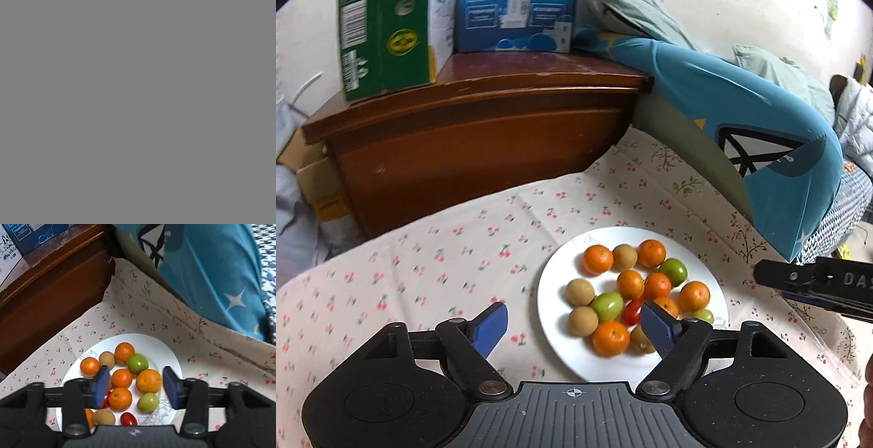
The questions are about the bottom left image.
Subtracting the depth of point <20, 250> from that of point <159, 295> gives -10.5 inches.
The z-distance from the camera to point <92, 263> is 16.3 inches.
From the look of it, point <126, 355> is 11.8 inches from the camera.
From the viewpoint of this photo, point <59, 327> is 18.8 inches away.
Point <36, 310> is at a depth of 16.7 inches.
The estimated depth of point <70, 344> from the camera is 16.1 inches.
